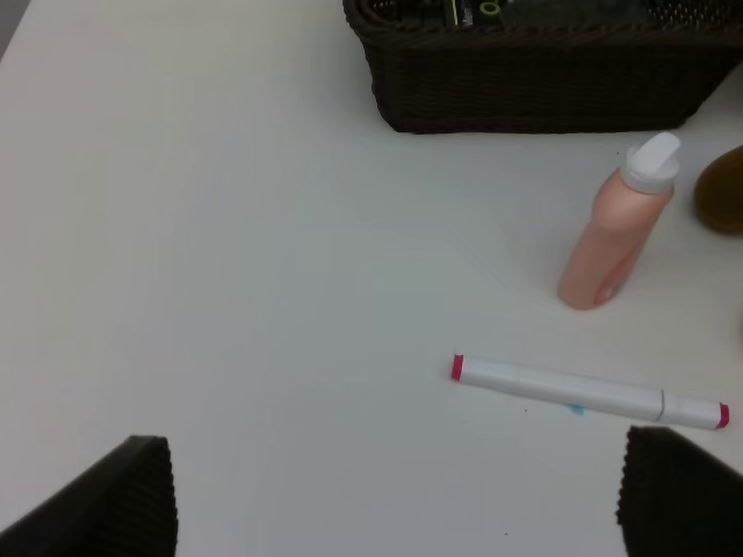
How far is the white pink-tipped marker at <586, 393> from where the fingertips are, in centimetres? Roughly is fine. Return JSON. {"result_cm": 32}
